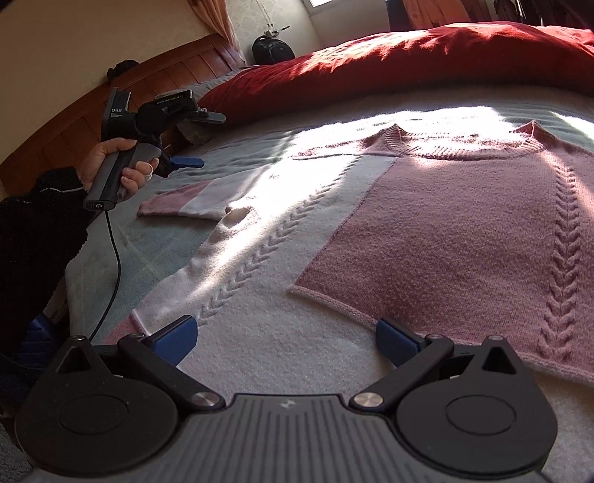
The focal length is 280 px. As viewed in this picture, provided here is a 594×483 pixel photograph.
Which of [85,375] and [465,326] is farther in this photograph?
[465,326]

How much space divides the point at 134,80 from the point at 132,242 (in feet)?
3.706

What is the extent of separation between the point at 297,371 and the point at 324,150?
312 mm

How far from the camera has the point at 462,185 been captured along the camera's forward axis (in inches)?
7.53

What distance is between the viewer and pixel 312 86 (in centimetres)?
64.1

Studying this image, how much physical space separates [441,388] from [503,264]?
115 millimetres

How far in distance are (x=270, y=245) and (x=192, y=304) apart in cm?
8.7

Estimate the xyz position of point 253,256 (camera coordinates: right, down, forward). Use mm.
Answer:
(-31, 1, 246)

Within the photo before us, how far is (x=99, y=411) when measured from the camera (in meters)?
0.043

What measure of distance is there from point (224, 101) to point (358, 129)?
751 mm

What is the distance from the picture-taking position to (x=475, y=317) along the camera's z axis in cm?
11.5

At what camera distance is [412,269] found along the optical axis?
158 mm

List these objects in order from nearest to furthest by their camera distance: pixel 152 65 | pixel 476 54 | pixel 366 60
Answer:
pixel 476 54 → pixel 366 60 → pixel 152 65

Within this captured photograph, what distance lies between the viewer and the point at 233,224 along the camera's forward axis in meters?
0.302

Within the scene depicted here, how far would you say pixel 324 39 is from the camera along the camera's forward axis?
198.0 cm

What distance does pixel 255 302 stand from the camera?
0.662 feet

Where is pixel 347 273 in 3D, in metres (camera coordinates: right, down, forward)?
(0.040, 0.012, 0.181)

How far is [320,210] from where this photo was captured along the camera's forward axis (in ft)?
0.835

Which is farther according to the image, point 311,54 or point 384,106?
point 311,54

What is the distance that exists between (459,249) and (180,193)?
534 mm

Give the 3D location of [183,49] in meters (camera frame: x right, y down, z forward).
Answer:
(-0.594, -1.171, 1.171)

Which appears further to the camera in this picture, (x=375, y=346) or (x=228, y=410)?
(x=375, y=346)

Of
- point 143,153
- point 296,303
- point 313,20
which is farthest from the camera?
point 313,20
